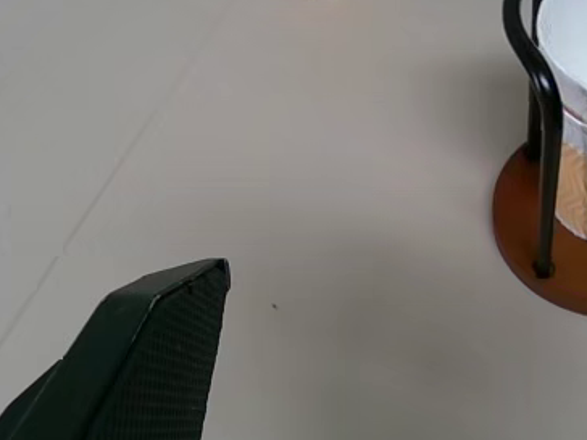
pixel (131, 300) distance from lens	8 cm
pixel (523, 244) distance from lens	29 cm
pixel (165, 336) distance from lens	8 cm
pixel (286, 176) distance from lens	36 cm
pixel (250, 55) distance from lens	42 cm
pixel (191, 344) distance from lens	9 cm
